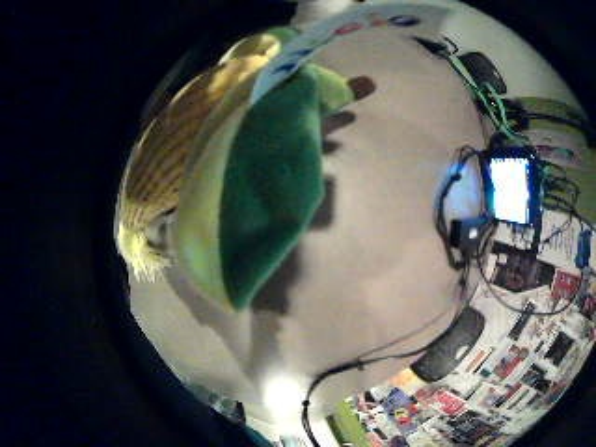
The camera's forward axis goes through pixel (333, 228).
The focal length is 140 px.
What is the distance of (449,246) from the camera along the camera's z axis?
0.145 metres

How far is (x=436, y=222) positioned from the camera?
131 mm
